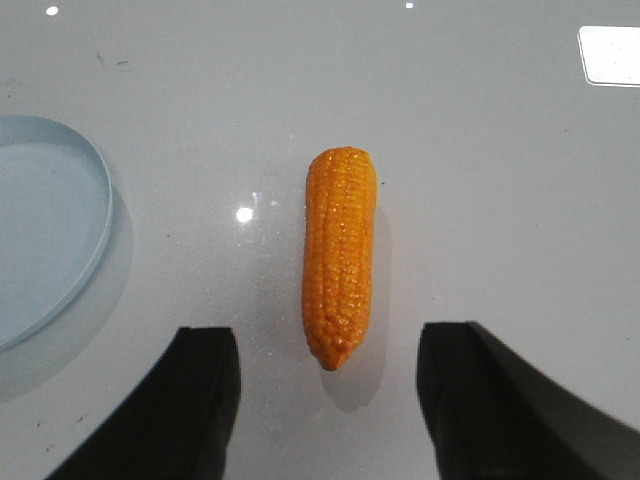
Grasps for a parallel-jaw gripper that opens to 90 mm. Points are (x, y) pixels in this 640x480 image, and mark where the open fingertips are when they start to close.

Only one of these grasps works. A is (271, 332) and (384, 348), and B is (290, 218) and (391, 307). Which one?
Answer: B

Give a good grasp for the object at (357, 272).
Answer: [[289, 260], [391, 261]]

